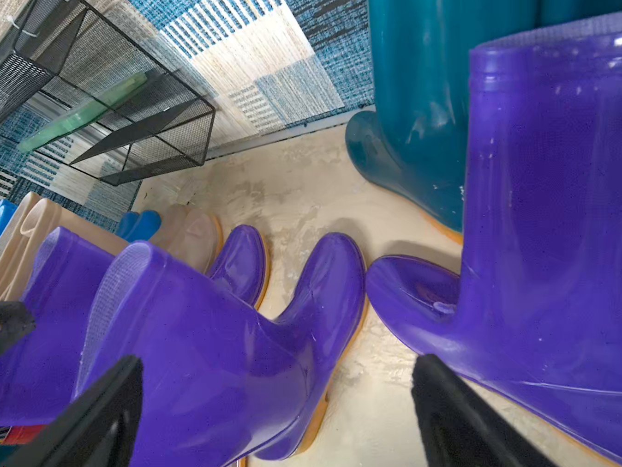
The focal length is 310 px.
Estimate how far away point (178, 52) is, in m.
0.54
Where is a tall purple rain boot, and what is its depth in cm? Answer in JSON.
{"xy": [583, 320], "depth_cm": 19.0}
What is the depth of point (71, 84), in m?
0.64
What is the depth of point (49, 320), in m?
0.30
